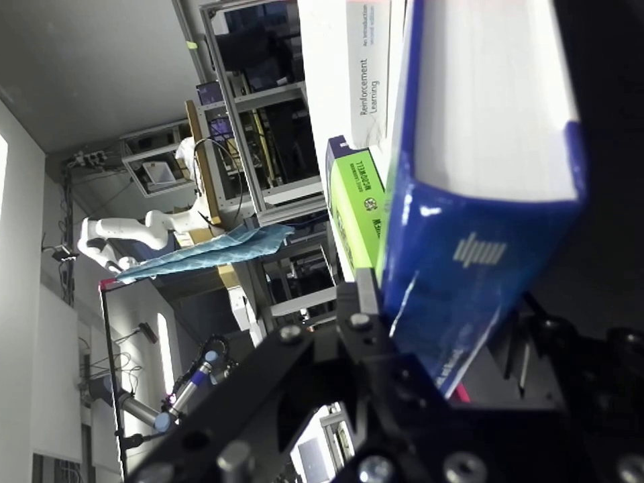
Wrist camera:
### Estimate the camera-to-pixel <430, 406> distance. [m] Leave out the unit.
0.086

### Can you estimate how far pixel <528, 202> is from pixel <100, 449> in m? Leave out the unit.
4.218

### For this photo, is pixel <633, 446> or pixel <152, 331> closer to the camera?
pixel <633, 446>

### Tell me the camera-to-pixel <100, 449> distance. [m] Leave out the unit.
3.587

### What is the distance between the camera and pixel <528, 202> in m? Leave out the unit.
0.093

